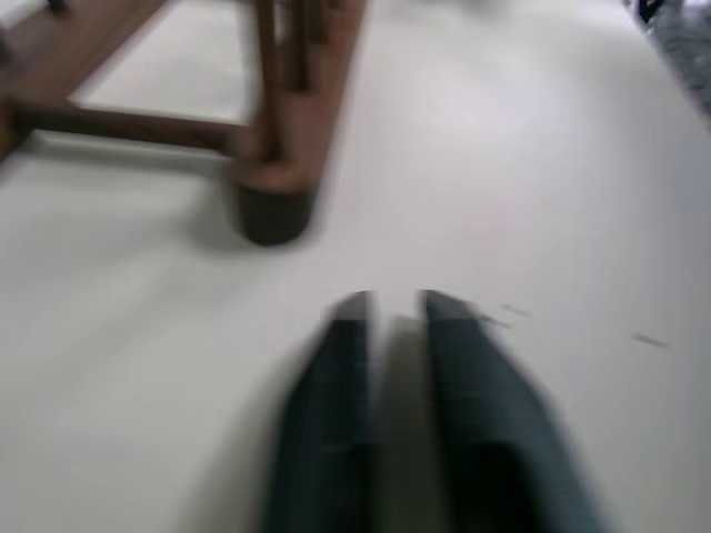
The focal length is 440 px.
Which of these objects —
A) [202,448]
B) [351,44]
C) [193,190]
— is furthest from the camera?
[351,44]

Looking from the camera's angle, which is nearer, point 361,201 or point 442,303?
point 442,303

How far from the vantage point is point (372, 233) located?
117 mm

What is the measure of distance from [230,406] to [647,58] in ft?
0.83

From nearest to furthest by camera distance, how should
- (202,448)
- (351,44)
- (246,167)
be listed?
1. (202,448)
2. (246,167)
3. (351,44)

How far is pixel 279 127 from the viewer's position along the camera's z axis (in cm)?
9.8

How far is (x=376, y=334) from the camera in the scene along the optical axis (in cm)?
9.5

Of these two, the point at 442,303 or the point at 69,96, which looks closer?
the point at 442,303

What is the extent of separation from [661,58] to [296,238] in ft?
0.73

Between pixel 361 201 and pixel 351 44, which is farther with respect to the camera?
pixel 351 44

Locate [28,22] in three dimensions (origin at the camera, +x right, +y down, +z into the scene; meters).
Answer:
(-0.118, -0.090, 0.161)

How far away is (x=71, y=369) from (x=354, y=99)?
12.6 cm

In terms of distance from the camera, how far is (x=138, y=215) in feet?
0.38

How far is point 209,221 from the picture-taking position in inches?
4.63

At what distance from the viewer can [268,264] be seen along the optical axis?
0.354 feet

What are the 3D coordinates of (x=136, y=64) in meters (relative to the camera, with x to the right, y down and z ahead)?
(-0.085, -0.080, 0.172)

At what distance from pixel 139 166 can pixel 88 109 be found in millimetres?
20

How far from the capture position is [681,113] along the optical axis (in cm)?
18.2

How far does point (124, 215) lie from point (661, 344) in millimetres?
136

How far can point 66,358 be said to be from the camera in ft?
0.29

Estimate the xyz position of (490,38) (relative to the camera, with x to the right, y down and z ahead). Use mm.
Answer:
(67, -113, 215)

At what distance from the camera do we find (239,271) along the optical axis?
10.6 centimetres

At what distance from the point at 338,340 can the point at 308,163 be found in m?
0.04
